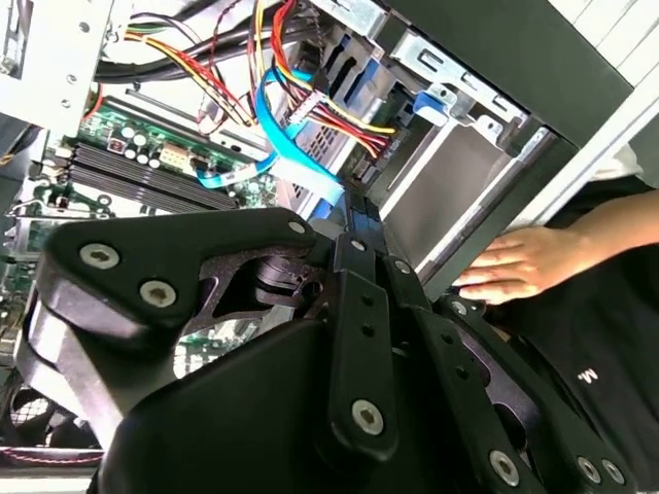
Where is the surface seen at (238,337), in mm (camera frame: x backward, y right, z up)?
(-483, -107, -109)

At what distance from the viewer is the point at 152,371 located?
0.070 metres

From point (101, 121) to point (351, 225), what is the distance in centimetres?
25.2

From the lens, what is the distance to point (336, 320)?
0.083 m

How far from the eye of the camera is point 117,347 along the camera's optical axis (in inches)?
2.69

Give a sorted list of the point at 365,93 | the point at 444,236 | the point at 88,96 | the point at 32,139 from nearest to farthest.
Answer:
1. the point at 88,96
2. the point at 365,93
3. the point at 444,236
4. the point at 32,139

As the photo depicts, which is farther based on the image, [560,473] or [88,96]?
[88,96]

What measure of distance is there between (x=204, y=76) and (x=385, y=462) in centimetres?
23.5

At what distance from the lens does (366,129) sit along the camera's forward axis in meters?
0.196

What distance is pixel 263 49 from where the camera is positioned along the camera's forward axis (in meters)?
0.239

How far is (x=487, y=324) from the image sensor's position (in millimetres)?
120

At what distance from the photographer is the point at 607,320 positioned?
27.52 inches

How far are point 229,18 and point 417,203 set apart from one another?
188mm

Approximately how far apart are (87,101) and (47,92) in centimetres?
1.3

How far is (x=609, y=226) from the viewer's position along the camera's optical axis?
515 mm

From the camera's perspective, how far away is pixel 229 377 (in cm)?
6.8

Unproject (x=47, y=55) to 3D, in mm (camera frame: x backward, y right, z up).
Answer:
(-142, -99, 67)

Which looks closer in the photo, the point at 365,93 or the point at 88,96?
the point at 88,96

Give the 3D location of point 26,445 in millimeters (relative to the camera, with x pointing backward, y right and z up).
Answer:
(-310, -232, -154)

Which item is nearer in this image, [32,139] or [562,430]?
[562,430]

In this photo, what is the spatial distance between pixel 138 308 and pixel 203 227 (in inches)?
1.17

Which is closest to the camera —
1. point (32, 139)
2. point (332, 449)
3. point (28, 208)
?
point (332, 449)
